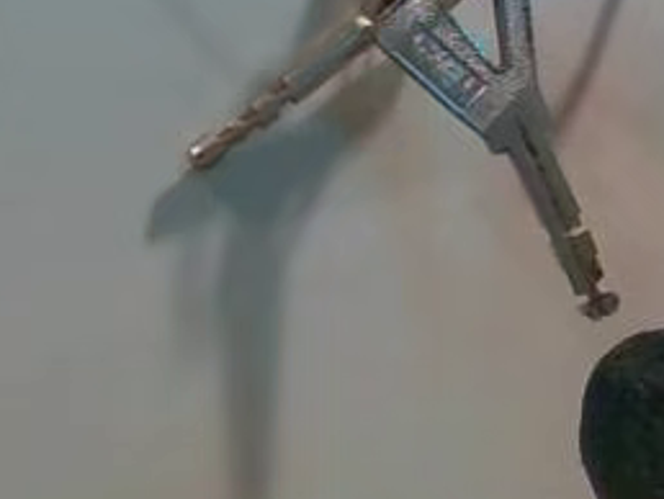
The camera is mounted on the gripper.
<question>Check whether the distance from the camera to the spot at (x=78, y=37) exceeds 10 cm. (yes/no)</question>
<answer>yes</answer>
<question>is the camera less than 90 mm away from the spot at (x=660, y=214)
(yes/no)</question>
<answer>no</answer>
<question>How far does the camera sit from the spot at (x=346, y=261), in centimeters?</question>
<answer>17.3 cm</answer>
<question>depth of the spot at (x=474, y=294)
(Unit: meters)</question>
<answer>0.192 m</answer>
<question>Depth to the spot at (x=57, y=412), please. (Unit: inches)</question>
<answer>5.9 in</answer>
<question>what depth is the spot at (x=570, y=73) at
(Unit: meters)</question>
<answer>0.190 m</answer>
